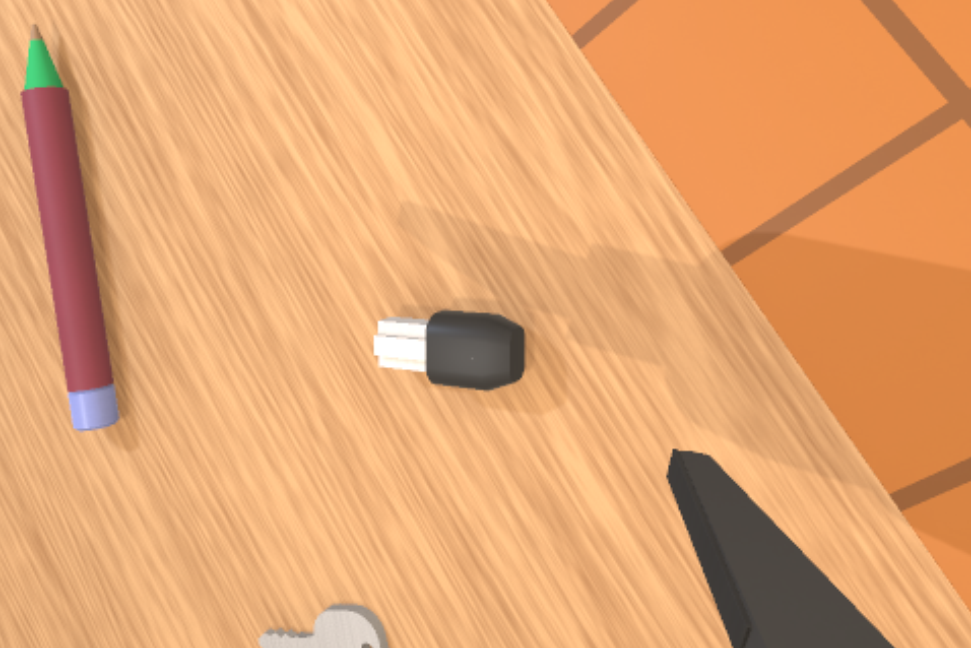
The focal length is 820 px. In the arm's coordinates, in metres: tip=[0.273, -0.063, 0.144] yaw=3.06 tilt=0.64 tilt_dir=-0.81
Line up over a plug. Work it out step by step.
Plug: pixel (456, 348)
Where the gripper would land if lowered vertically: (528, 347)
Offset right in the picture: about -0.013 m
Offset up in the picture: about 0.001 m
Picture right, in the arm's axes = (cos(yaw), sin(yaw)) = (cos(3.06), sin(3.06)) = (-0.997, 0.082)
Picture up, in the arm's axes = (-sin(yaw), cos(yaw)) = (-0.082, -0.997)
Move = offset right * picture right + offset up * picture up = -0.013 * (-0.997, 0.082) + 0.001 * (-0.082, -0.997) = (0.013, -0.002) m
Target = tip + move = (0.273, -0.063) + (0.013, -0.002) = (0.286, -0.065) m
Distance to move = sqrt(0.013^2 + (-0.002)^2) = 0.013 m
Lined up before moving (within 0.02 m)? 0.013 < 0.02, so yes
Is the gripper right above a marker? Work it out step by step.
Marker: pixel (68, 242)
Where the gripper would land if lowered vertically: (528, 347)
Offset right in the picture: about -0.147 m
Offset up in the picture: about 0.019 m
Picture right, in the arm's axes = (cos(yaw), sin(yaw)) = (cos(3.06), sin(3.06)) = (-0.997, 0.082)
Picture up, in the arm's axes = (-sin(yaw), cos(yaw)) = (-0.082, -0.997)
Move = offset right * picture right + offset up * picture up = -0.147 * (-0.997, 0.082) + 0.019 * (-0.082, -0.997) = (0.145, -0.031) m
Target = tip + move = (0.273, -0.063) + (0.145, -0.031) = (0.418, -0.094) m
Distance to move = sqrt(0.145^2 + (-0.031)^2) = 0.148 m
Lined up (within 0.02 m)? 0.148 >= 0.02, so no
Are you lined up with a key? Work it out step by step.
Key: pixel (340, 644)
Where the gripper would land if lowered vertically: (528, 347)
Offset right in the picture: about -0.052 m
Offset up in the picture: about -0.090 m
Picture right, in the arm's axes = (cos(yaw), sin(yaw)) = (cos(3.06), sin(3.06)) = (-0.997, 0.082)
Picture up, in the arm's axes = (-sin(yaw), cos(yaw)) = (-0.082, -0.997)
Move = offset right * picture right + offset up * picture up = -0.052 * (-0.997, 0.082) + (-0.090) * (-0.082, -0.997) = (0.059, 0.085) m
Target = tip + move = (0.273, -0.063) + (0.059, 0.085) = (0.332, 0.022) m
Distance to move = sqrt(0.059^2 + 0.085^2) = 0.103 m
Lined up (within 0.02 m)? 0.103 >= 0.02, so no
